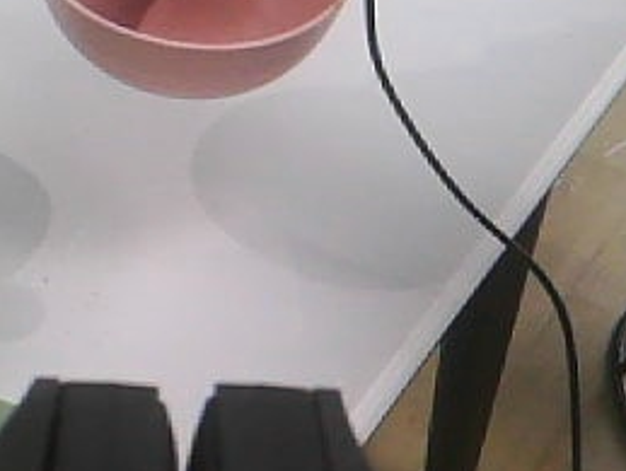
Measured from the camera, the point at (429, 39) is 63.9 centimeters away.
The distance from the camera to the point at (233, 356) is 47.3 centimeters.
The point at (78, 192) is at a depth of 52.9 centimeters.
The point at (279, 221) sits 53.1 centimeters from the camera.
